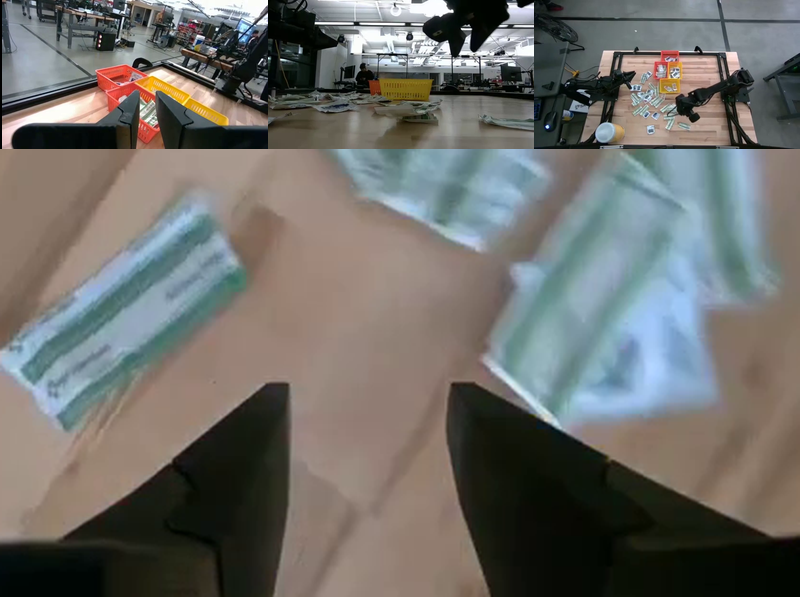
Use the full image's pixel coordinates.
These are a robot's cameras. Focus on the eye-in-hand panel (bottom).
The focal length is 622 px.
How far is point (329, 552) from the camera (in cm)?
19.3
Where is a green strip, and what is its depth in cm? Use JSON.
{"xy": [117, 302], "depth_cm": 20.4}
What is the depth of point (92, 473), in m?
0.20
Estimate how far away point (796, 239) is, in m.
0.19
